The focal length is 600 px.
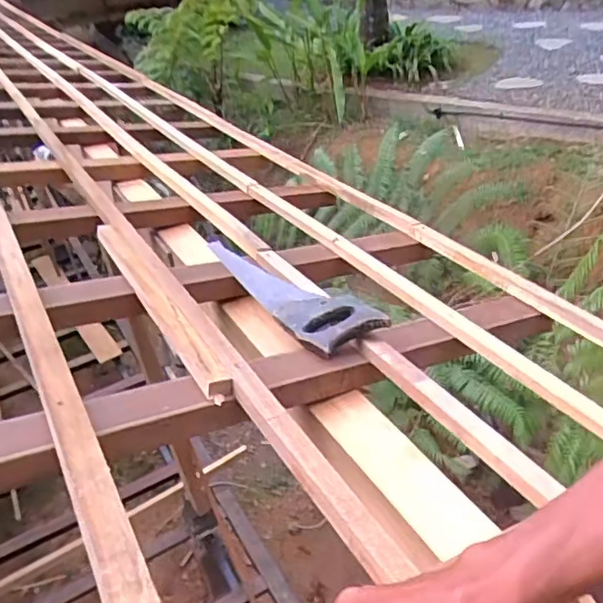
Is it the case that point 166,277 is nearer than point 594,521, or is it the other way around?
point 594,521

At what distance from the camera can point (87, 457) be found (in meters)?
0.59

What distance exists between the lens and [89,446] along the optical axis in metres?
0.61

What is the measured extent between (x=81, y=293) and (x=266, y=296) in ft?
0.97

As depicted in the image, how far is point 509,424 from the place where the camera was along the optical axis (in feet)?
6.41

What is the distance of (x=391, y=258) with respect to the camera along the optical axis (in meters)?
1.22

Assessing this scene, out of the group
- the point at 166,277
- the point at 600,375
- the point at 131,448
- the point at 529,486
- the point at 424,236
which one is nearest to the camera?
the point at 529,486

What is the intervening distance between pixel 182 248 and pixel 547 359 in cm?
141.8

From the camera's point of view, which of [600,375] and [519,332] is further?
[600,375]

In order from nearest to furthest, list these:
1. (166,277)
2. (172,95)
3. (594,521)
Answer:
(594,521)
(166,277)
(172,95)

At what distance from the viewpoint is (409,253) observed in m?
1.22

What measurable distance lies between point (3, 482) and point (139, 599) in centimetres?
24.0

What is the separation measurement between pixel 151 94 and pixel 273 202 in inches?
36.50

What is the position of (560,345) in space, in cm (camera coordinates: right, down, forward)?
(88.0, 15.1, 202.9)

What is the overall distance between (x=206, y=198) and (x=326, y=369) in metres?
0.59

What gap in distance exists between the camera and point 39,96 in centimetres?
204.6

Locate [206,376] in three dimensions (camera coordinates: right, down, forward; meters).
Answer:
(-0.116, 0.091, 0.728)

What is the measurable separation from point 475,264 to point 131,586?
84.6 centimetres

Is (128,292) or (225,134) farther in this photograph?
(225,134)

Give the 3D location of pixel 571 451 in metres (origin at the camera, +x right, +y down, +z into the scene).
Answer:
(0.856, 0.474, 1.894)

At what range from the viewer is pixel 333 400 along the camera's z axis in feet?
2.71

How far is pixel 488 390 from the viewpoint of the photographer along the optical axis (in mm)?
1965

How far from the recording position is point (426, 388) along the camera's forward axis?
0.75 meters
